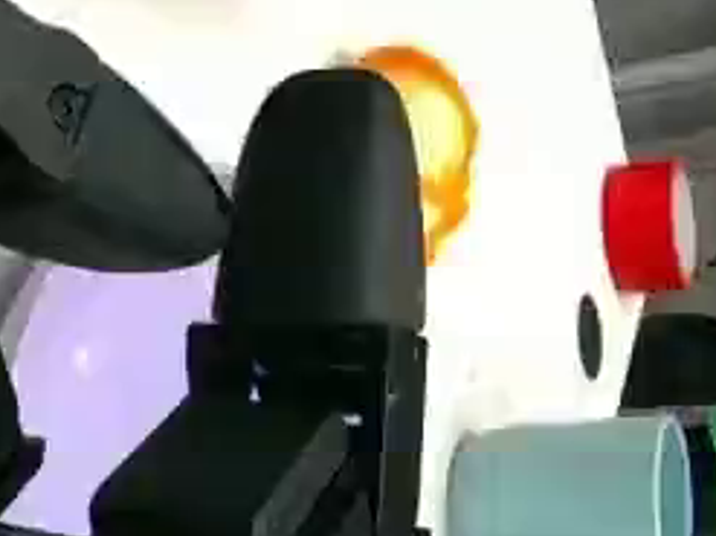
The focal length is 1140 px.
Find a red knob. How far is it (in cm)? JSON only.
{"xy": [644, 224], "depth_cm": 77.8}
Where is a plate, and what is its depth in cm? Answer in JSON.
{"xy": [82, 378], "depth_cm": 28.9}
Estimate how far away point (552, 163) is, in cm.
69.3
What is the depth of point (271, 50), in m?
0.400
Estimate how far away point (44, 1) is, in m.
0.294
